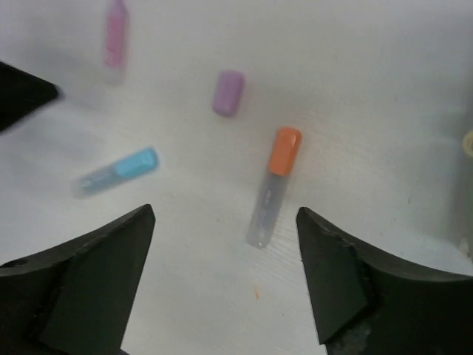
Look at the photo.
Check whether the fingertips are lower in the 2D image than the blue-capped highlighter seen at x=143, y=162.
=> yes
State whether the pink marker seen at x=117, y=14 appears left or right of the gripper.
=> left
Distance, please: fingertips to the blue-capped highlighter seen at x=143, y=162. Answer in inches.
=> about 7.6 in
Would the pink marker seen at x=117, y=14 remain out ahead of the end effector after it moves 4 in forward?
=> yes
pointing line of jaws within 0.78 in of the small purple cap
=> no
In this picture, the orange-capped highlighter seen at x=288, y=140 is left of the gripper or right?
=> right
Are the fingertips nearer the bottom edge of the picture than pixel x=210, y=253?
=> no
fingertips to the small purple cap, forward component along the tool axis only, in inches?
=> about 6.9 in
